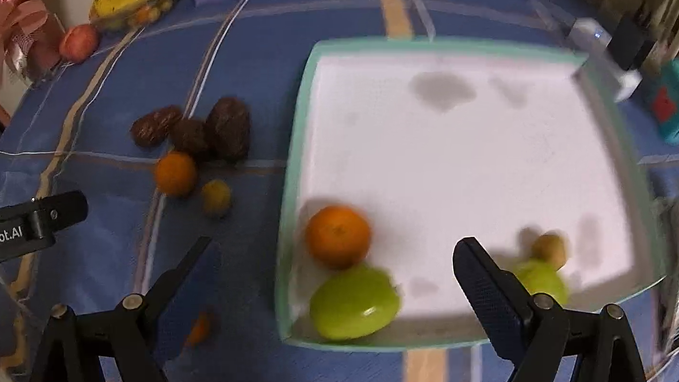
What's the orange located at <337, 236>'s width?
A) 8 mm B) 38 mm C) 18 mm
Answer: B
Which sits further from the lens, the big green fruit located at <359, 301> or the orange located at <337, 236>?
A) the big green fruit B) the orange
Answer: B
